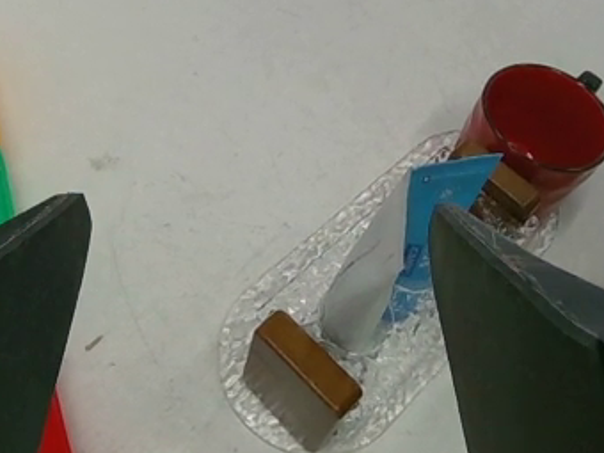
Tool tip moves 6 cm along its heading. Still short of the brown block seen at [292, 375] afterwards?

Nope

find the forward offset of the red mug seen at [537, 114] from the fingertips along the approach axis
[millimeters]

252 mm

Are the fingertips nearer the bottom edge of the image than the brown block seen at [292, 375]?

Nope

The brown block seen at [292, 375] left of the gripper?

Nope

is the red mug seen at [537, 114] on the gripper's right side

Yep

